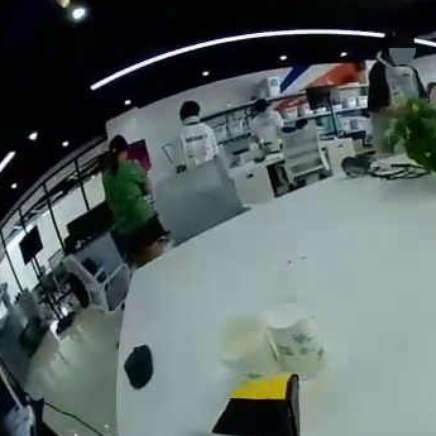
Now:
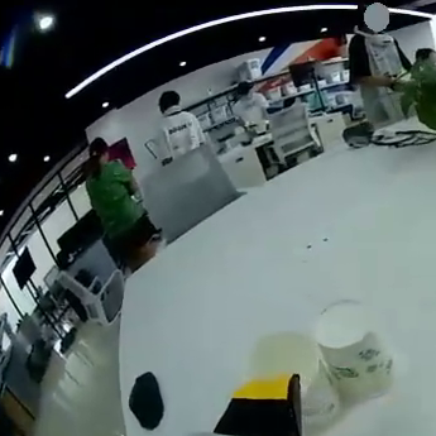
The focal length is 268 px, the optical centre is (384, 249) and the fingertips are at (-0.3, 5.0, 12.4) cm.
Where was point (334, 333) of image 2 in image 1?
[279, 320]
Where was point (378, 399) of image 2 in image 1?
[311, 379]
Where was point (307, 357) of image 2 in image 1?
[258, 334]
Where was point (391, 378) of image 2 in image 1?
[322, 364]
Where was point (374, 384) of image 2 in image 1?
[307, 366]
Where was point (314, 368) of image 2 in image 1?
[261, 342]
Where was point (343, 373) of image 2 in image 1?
[283, 351]
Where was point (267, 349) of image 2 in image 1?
[234, 327]
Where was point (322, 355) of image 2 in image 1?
[270, 335]
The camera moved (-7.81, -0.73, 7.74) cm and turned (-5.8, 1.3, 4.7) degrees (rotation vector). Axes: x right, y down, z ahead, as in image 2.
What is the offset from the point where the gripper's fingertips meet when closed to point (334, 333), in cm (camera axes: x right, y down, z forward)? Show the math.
Same point in image 1: (279, 320)
Lens distortion: too large to triangulate
Estimated depth ≈ 20.6 cm
Right of the camera ≈ -4.0 cm
Down from the camera ≈ 6.7 cm
From the fingertips = (right, down, depth) - fingertips = (-4.0, 6.7, 20.6) - (-0.3, 5.0, 12.4) = (-3.7, 1.7, 8.2) cm
Between the fingers? no
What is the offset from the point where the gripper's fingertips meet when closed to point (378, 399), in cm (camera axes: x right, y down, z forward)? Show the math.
Same point in image 1: (311, 379)
Lens distortion: too large to triangulate
Estimated depth ≈ 23.0 cm
Right of the camera ≈ -0.6 cm
Down from the camera ≈ 14.5 cm
From the fingertips = (right, down, depth) - fingertips = (-0.6, 14.5, 23.0) - (-0.3, 5.0, 12.4) = (-0.3, 9.5, 10.6) cm
Between the fingers? no
